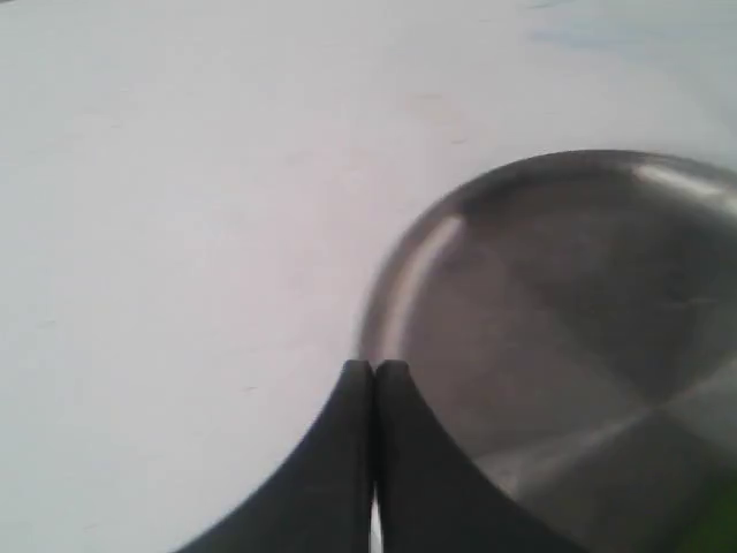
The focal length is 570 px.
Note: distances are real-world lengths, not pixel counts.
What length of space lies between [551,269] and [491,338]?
0.05m

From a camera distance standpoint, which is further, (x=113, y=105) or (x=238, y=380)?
(x=113, y=105)

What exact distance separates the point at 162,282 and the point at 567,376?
20.0 cm

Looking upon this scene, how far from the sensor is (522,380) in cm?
25.3

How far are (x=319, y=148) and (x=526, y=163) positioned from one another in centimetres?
11.7

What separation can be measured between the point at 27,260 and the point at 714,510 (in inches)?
13.09

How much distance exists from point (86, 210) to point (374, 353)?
0.18m

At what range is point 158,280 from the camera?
0.29 metres

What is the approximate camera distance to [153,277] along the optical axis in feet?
0.96

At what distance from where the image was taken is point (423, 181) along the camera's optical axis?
0.31 metres

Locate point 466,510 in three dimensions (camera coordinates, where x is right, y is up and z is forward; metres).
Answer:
(0.012, -0.030, 0.067)

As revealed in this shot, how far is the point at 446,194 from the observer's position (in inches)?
11.87

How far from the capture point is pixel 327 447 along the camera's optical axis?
82mm

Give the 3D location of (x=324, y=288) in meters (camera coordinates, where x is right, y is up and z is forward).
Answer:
(-0.022, -0.019, 0.282)

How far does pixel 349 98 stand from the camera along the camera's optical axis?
1.151ft

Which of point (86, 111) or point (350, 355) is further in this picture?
point (86, 111)

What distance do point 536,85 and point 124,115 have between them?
25.1cm

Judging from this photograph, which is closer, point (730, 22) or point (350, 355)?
point (350, 355)

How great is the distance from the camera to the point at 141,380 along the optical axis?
0.26 m

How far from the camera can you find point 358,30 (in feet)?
1.25

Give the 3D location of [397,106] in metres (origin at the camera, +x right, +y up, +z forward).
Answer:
(0.018, 0.087, 0.344)
